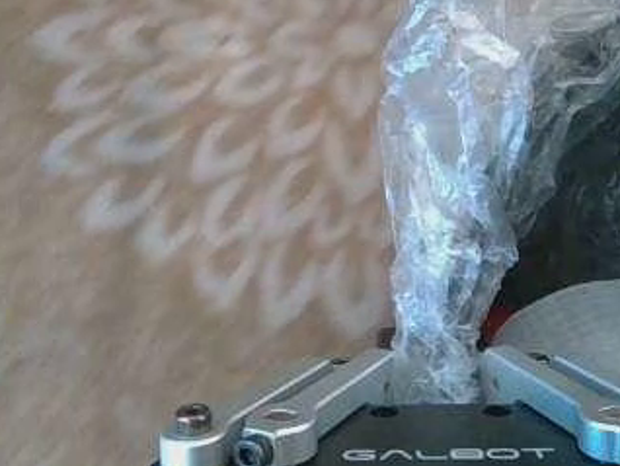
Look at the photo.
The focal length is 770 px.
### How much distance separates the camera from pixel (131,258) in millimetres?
508mm.

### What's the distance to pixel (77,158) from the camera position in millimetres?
534mm.

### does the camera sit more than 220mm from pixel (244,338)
Yep.

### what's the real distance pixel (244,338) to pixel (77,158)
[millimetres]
170mm.

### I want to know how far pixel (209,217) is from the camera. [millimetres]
520mm.

